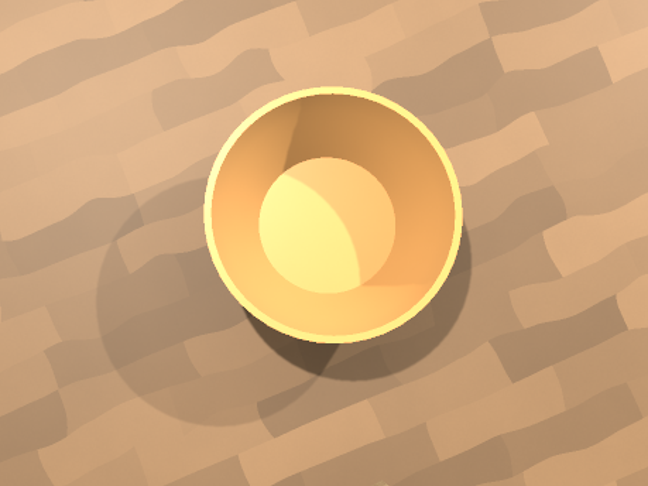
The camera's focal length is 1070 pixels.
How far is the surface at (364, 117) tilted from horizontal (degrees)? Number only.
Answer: 66
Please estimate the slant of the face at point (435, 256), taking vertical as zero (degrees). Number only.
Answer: 23
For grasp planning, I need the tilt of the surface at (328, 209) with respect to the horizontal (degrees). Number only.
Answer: 0
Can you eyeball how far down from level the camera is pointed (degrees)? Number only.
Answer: 83
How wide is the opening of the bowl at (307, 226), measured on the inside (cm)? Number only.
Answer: 7.8
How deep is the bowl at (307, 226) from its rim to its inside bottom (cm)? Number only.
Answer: 3.2
